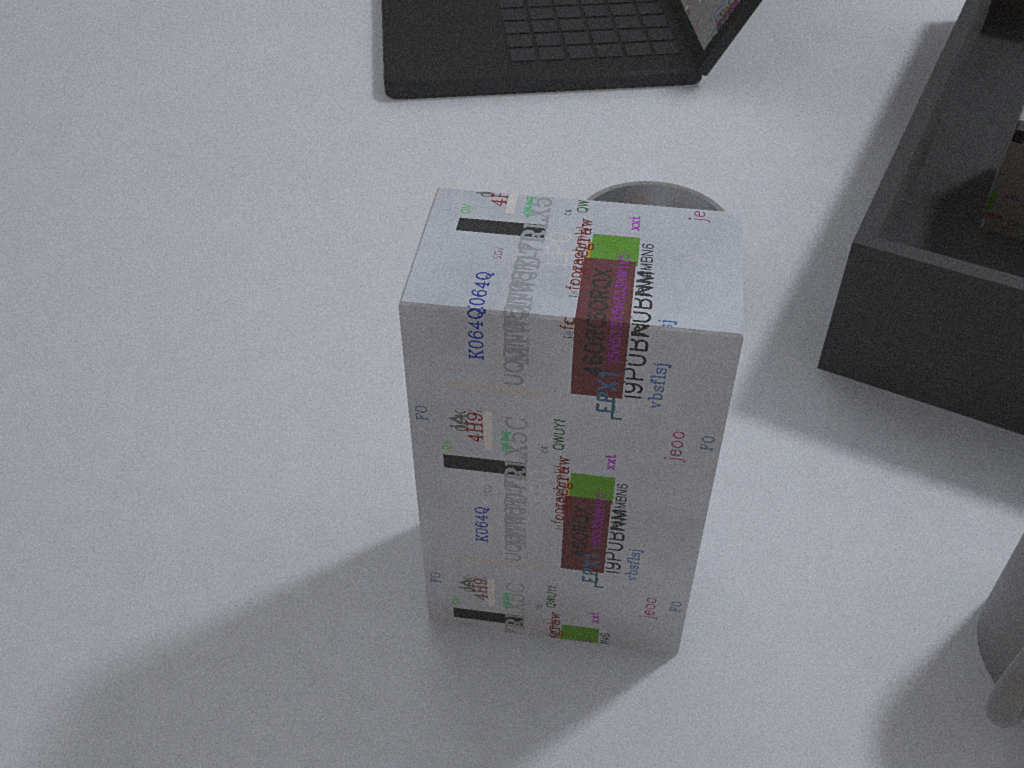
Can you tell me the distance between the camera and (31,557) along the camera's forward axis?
433mm

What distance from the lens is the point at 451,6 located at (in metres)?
0.751

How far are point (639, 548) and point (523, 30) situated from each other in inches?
18.47

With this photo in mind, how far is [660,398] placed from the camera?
308 mm

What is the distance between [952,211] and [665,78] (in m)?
0.201

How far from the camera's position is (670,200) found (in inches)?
22.40

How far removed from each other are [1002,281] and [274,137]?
42.1 cm

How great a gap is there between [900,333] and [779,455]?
0.077 meters

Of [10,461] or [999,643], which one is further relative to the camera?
[10,461]

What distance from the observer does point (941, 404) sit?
19.31 inches

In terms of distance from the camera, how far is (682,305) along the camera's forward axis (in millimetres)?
296

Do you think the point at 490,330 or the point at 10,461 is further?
the point at 10,461

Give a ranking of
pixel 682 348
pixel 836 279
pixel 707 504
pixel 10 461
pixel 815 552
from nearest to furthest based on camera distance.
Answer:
pixel 682 348
pixel 707 504
pixel 815 552
pixel 10 461
pixel 836 279

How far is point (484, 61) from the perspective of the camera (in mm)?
695

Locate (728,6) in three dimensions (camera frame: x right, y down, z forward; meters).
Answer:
(0.137, -0.238, 0.677)

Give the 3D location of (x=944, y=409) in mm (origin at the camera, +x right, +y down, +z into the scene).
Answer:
(198, 12, 491)

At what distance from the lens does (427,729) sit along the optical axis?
1.247 ft
